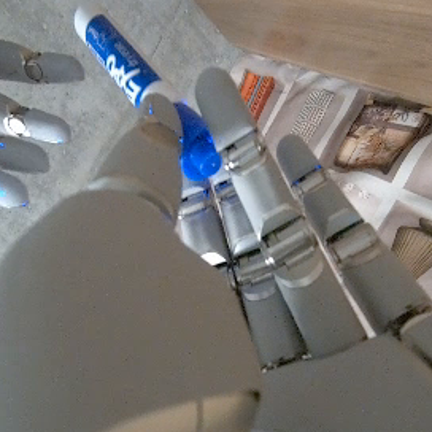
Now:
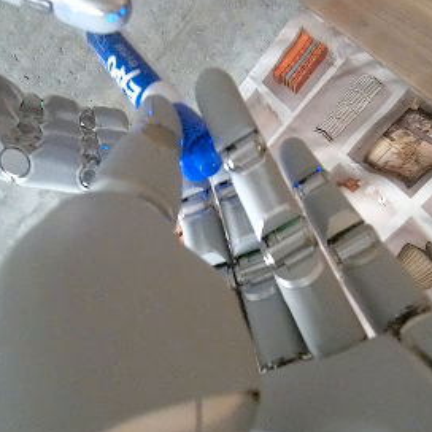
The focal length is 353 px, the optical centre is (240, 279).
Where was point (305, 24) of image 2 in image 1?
[248, 66]
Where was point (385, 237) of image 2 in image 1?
[377, 228]
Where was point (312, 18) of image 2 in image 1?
[253, 59]
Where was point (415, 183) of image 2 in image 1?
[391, 167]
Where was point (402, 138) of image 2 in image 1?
[366, 133]
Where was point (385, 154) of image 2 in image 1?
[353, 152]
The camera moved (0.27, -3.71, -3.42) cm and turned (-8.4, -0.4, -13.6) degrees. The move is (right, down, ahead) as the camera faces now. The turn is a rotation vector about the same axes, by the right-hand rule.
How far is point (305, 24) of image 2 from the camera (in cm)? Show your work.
In image 1: (248, 66)
Lens distortion: small, but non-square pixels can throw off triangulation
Depth by eye ≈ 82.4 cm
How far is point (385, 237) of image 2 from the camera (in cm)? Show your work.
In image 1: (377, 228)
Lens distortion: small
With the camera's turn undone = (377, 228) rotated by (8.4, 0.4, 13.6) degrees = (398, 209)
Shift in y = 209 - 237 = -28 px
Pixels from centre = 209 - 279 = -70 px
Depth = (focal length × move down - pixels from centre × move ahead) / shift = (353 × (-3.71) - (-70) × (-3.42)) / (-28) = (-1309.63 - 239.4) / (-28) = -1549.03 / (-28) = 55.3 cm
